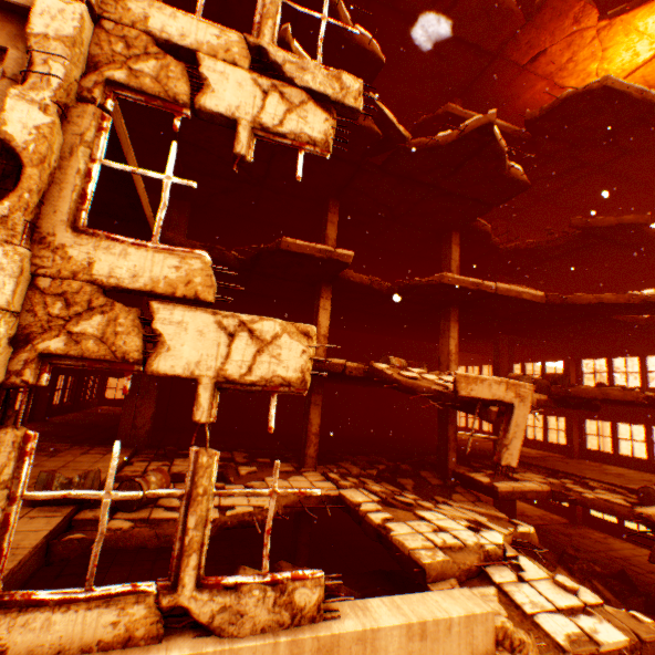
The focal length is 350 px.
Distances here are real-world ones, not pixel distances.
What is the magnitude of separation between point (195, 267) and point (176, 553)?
259 cm

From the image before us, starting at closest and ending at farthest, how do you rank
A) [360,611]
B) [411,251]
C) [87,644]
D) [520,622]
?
[87,644], [360,611], [520,622], [411,251]

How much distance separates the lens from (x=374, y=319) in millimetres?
16328

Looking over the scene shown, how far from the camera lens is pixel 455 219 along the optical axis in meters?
12.8

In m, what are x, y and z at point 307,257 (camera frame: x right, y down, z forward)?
(-0.55, -1.90, 9.54)

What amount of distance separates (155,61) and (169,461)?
982 cm

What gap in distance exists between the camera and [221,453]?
1165 cm

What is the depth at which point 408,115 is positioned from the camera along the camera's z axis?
15752 mm

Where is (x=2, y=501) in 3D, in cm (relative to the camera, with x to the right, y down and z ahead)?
(-252, 135, 281)

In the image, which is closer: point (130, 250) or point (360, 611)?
point (130, 250)

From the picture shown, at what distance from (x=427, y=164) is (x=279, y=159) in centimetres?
426

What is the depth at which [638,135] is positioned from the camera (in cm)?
1143

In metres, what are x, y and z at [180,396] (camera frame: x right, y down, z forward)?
(-6.88, 3.24, 16.79)

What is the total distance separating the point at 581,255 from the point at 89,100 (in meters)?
17.1

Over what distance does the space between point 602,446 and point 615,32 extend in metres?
75.6

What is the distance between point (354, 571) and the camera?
35.2 ft

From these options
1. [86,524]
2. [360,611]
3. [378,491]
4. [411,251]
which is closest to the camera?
[360,611]

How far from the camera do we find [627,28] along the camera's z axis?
11351 mm

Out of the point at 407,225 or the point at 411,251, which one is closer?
the point at 407,225

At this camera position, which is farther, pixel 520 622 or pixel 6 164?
pixel 520 622

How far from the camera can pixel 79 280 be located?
315cm

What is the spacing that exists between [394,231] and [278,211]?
4.66 meters

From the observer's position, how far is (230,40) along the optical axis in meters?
3.94
